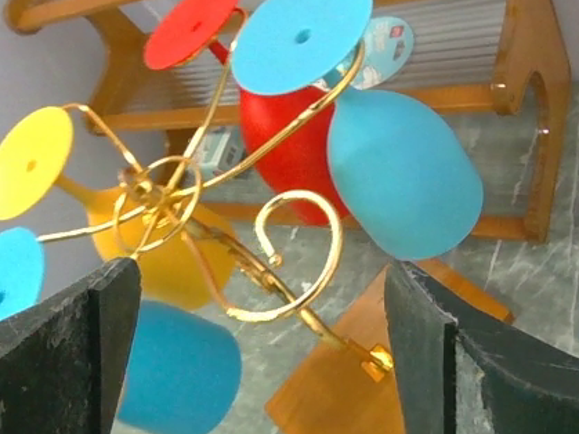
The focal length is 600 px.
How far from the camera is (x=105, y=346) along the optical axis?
12.5 centimetres

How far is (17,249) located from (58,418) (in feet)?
0.746

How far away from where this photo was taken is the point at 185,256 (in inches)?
16.75

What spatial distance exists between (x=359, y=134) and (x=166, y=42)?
0.134m

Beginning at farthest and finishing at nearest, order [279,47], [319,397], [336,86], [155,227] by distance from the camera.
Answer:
[319,397] > [155,227] > [279,47] > [336,86]

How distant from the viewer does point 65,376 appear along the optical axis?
0.103m

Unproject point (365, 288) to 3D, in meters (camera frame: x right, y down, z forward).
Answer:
(0.074, 0.070, 0.595)

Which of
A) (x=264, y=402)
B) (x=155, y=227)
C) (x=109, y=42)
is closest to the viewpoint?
(x=155, y=227)

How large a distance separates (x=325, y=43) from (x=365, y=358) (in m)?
0.316

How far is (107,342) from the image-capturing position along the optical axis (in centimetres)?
12.7

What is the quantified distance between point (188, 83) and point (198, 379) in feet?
1.233

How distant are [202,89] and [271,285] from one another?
0.996 feet

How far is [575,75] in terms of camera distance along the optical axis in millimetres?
575

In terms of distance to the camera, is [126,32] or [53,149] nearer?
[53,149]

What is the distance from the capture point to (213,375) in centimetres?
38.4

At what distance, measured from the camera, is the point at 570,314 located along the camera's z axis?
48.5 centimetres

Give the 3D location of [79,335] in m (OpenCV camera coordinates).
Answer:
(-0.039, 0.022, 0.111)

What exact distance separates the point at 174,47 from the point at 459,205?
0.192 m

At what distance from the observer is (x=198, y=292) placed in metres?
0.443

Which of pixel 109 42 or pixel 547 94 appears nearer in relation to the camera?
pixel 547 94

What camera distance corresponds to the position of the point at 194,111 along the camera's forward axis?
0.610m

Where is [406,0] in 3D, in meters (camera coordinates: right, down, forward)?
(0.104, -0.192, 0.527)
